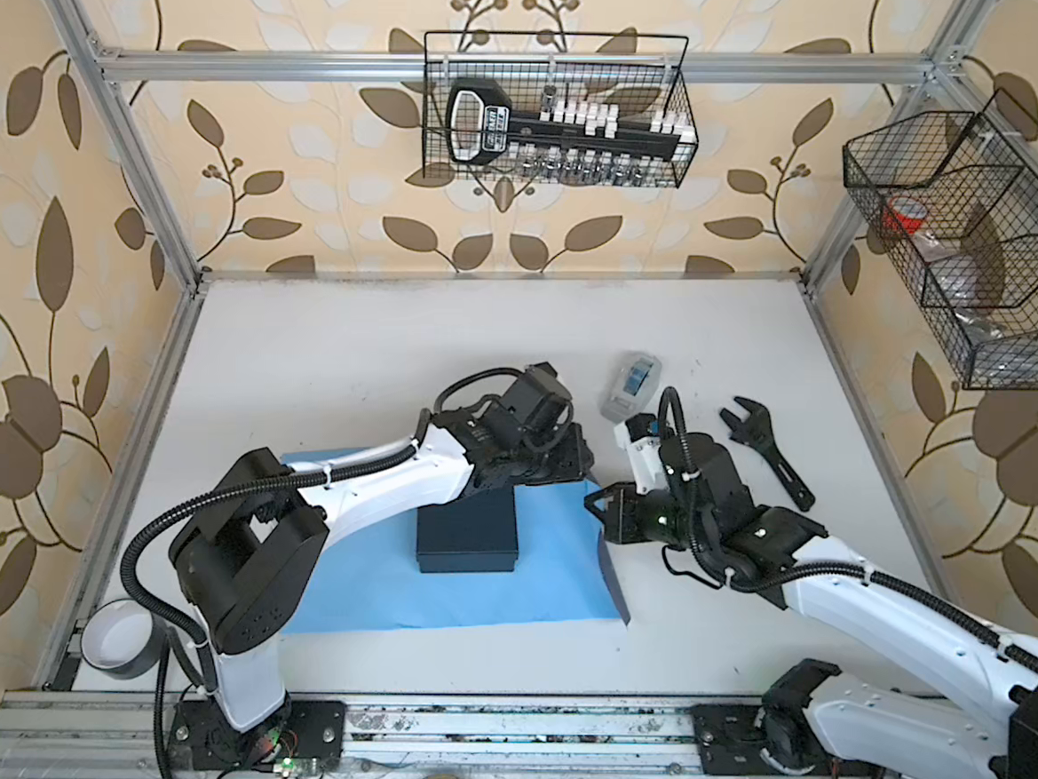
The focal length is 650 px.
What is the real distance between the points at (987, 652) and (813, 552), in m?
0.14
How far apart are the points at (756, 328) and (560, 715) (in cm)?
72.8
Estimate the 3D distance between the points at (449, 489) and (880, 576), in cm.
36.5
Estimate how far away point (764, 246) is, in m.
1.21
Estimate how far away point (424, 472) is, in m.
0.57
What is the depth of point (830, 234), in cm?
117.3
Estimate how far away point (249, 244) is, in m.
1.21
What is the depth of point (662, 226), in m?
1.17
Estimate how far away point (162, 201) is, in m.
1.12
